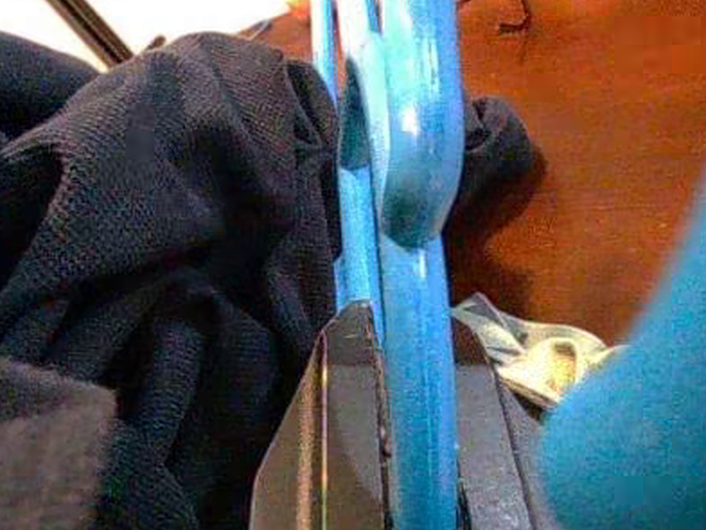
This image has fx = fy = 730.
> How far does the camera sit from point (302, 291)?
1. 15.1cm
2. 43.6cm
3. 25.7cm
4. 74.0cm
1
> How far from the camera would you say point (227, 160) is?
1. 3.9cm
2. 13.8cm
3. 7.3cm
2
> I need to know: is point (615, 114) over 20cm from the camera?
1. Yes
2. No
1
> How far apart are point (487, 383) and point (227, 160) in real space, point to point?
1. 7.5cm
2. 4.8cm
1
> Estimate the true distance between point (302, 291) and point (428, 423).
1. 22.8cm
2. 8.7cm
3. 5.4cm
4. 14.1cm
2
